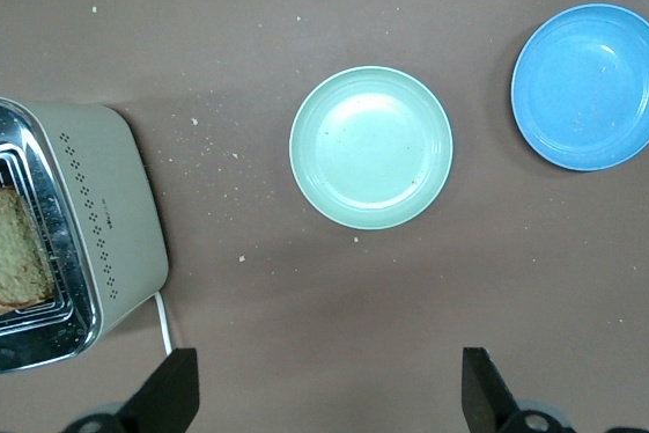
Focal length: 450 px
Swiping the toaster away from the gripper: left or right, from the camera's view?
left

Which way, left or right, is the wrong direction to pan the camera to centre the toaster?
right

